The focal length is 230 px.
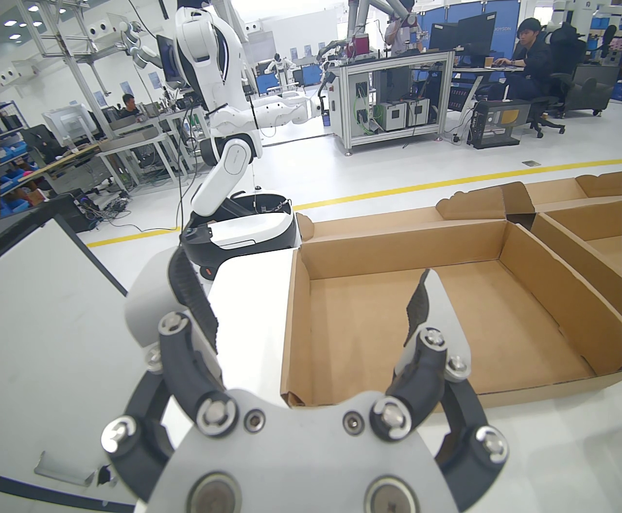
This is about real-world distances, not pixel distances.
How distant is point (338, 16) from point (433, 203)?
4515mm

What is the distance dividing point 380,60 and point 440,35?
0.92 m

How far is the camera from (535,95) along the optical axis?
2348mm

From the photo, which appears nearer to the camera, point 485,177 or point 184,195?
point 485,177

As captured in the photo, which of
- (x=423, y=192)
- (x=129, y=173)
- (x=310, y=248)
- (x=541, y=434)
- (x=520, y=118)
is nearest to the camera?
(x=541, y=434)

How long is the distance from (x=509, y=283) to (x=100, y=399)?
710mm

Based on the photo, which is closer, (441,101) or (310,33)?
(441,101)

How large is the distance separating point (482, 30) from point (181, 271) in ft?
11.11

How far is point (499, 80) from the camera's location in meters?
2.61

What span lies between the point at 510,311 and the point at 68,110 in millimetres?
4323

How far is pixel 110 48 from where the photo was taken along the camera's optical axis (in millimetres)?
2719

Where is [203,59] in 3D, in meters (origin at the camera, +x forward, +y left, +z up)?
(0.839, 0.380, 0.760)

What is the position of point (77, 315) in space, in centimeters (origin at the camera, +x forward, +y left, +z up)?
(39.4, 40.7, -9.9)

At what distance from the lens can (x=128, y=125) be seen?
3.02 meters

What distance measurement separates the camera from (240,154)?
1.18 meters

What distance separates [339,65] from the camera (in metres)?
2.36

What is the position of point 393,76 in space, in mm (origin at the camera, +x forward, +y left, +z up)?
(2660, -1080, 2180)

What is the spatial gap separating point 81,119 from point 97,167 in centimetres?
62.0

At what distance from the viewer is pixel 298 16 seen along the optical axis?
3.94 meters

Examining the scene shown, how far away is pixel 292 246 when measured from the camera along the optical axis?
1453mm

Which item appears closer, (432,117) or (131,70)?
(432,117)

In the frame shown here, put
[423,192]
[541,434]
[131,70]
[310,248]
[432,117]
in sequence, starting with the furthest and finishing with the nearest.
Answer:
[131,70] > [432,117] > [423,192] > [310,248] > [541,434]

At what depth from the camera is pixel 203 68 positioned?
84.7 cm
